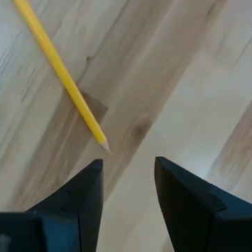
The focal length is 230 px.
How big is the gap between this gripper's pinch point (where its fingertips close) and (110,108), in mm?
88

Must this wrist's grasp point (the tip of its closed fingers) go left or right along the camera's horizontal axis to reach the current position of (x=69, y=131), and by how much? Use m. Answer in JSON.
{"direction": "left", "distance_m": 0.046}

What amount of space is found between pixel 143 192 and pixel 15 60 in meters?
0.158

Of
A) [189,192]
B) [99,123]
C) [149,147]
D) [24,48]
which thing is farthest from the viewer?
[149,147]

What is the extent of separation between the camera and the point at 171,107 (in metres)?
0.211

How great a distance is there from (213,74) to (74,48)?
0.435 feet

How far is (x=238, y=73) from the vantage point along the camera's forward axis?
23.4 centimetres

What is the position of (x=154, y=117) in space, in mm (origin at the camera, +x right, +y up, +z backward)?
(25, 8, -207)

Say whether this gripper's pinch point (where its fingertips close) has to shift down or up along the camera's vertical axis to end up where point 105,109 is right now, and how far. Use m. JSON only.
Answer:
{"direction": "up", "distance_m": 0.034}

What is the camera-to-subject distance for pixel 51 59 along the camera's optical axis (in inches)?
6.38

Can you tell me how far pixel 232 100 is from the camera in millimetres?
238

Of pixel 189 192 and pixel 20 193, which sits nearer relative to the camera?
pixel 189 192

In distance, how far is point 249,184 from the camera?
0.896ft

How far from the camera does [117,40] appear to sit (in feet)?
0.592

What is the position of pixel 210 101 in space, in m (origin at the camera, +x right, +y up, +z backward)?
(0.081, 0.023, -0.227)

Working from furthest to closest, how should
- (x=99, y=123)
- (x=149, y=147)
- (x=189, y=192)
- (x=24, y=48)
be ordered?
(x=149, y=147)
(x=99, y=123)
(x=24, y=48)
(x=189, y=192)

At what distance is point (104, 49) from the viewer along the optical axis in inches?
6.99

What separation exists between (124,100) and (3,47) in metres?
0.099

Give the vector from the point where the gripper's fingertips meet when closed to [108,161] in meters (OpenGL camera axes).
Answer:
(-0.016, -0.011, -0.088)

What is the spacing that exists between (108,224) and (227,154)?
144 millimetres

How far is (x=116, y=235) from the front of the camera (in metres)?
0.216

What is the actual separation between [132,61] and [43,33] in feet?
0.237

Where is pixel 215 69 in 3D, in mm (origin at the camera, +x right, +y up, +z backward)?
(85, 53, -222)

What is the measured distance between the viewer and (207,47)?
0.702 ft

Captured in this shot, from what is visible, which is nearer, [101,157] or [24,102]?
[24,102]

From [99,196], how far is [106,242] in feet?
0.492

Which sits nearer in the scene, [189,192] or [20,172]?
[189,192]
